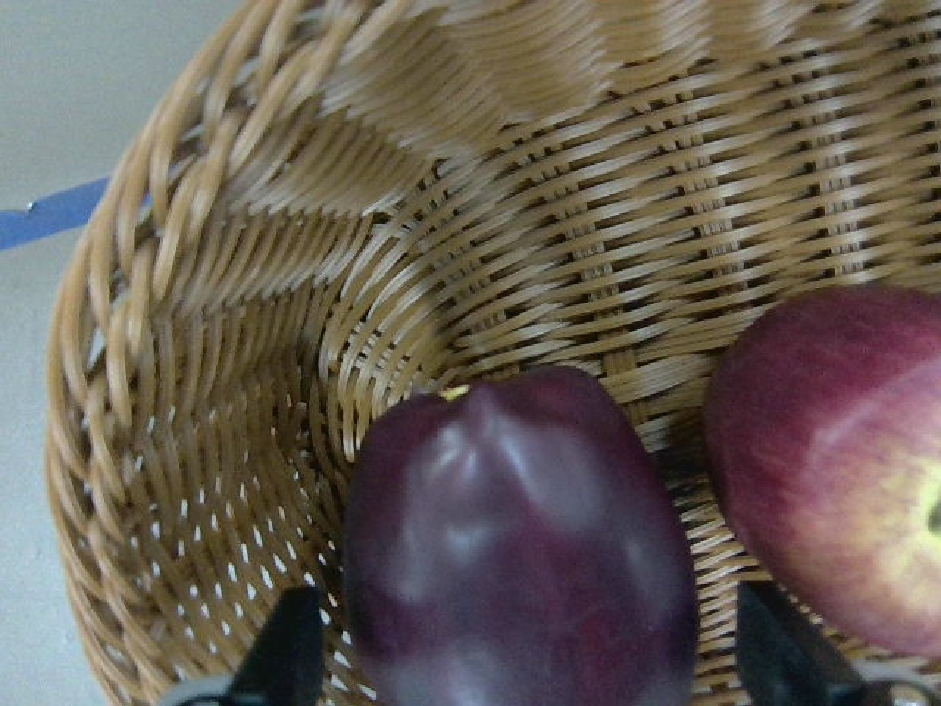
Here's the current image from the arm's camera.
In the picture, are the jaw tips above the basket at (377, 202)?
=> No.
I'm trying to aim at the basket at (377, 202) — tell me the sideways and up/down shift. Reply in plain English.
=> Shift 1 inch left and 4 inches up.
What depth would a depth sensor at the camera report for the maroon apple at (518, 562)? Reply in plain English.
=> Approximately 5 inches.
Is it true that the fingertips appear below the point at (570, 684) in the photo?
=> No.
